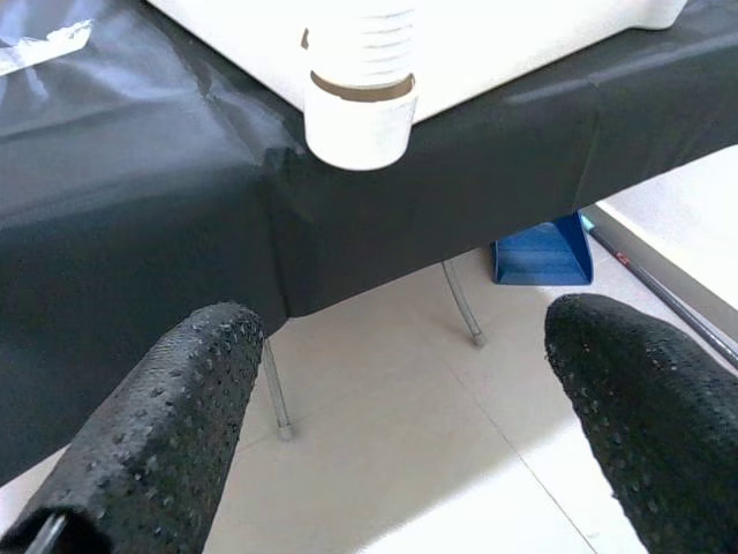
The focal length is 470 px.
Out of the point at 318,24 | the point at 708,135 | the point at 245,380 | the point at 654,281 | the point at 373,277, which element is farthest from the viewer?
the point at 654,281

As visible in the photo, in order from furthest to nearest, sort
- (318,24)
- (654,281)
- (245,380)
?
(654,281)
(318,24)
(245,380)

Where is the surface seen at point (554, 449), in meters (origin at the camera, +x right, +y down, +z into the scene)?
(0.351, 0.337, 0.906)

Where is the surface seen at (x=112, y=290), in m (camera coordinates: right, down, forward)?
(-0.124, 0.007, 0.222)

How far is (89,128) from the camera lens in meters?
0.246

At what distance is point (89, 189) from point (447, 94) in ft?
0.623

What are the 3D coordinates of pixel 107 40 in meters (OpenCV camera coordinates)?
(-0.177, -0.156, 0.312)

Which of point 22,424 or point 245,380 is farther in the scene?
point 22,424

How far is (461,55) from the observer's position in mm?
259

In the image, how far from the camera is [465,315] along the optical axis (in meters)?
1.069

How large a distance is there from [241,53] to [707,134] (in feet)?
1.261

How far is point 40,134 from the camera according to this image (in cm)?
23.9

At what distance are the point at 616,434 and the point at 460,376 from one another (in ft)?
3.127

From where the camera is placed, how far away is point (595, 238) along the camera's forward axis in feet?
4.010

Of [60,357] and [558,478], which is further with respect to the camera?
[558,478]

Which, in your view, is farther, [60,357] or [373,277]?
[373,277]

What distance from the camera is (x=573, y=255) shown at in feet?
3.720

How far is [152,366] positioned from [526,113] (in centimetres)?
28.7

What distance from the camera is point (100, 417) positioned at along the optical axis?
6.3 cm

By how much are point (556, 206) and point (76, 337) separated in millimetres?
325

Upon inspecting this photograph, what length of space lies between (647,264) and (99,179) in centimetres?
120.4

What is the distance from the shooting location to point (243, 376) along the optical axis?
8.8 centimetres

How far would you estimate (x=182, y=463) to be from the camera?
0.064 meters
